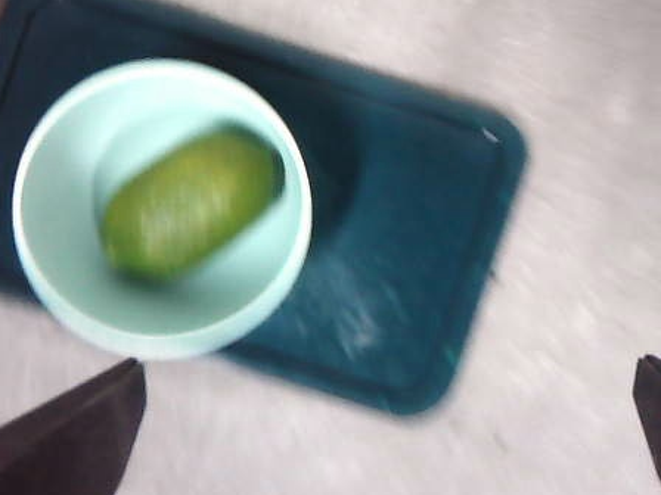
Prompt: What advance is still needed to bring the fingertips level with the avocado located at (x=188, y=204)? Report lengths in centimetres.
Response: 16.2 centimetres

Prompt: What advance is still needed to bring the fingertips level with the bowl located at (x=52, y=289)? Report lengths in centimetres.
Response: 14.1 centimetres

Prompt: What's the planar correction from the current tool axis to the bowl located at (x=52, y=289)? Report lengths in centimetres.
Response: 13.9 centimetres left, 5.4 centimetres down

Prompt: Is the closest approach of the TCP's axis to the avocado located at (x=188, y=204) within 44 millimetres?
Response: No

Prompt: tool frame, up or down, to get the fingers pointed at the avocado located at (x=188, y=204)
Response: Down

